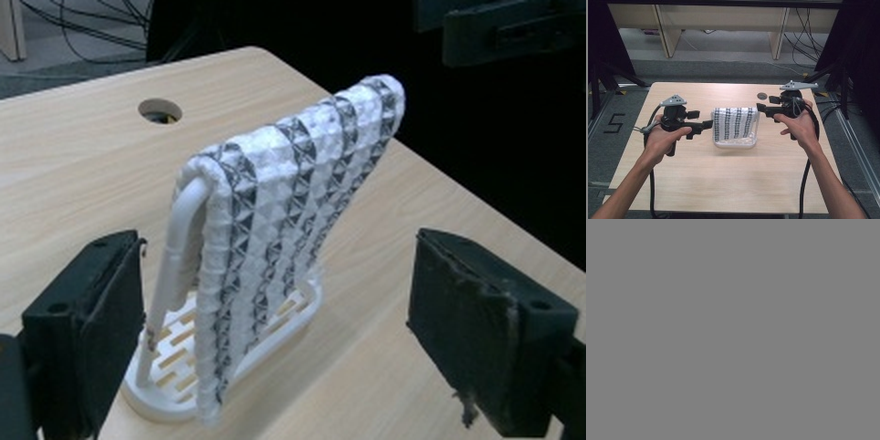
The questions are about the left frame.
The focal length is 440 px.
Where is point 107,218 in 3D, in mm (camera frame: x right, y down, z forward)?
(-157, -1, 352)

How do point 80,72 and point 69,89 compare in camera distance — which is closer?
point 69,89

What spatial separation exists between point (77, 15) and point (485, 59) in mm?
2068

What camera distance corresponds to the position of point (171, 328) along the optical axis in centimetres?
29.2

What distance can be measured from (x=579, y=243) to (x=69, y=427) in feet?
3.46

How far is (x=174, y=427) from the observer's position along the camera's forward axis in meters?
0.26

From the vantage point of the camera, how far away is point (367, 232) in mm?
450

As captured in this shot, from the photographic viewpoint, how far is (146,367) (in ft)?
0.75

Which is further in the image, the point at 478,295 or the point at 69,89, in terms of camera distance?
the point at 69,89

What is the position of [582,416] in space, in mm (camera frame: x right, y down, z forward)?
(42, 29, 67)

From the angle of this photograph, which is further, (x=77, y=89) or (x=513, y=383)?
(x=77, y=89)

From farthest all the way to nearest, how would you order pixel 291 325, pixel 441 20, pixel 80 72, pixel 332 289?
pixel 80 72, pixel 332 289, pixel 291 325, pixel 441 20

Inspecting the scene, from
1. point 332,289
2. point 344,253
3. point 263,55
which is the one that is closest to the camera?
point 332,289

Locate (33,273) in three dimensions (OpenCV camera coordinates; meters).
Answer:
(-0.190, 0.039, 0.297)

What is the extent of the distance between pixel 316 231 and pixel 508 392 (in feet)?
0.59

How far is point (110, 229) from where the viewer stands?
0.35 m

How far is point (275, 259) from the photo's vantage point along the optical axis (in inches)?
7.96

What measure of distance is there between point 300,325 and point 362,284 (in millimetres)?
100

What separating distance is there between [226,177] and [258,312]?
0.10 meters

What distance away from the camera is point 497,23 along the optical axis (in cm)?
19.8

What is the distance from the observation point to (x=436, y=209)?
517mm

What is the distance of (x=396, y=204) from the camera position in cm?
49.9

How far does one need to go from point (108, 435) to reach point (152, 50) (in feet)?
4.88
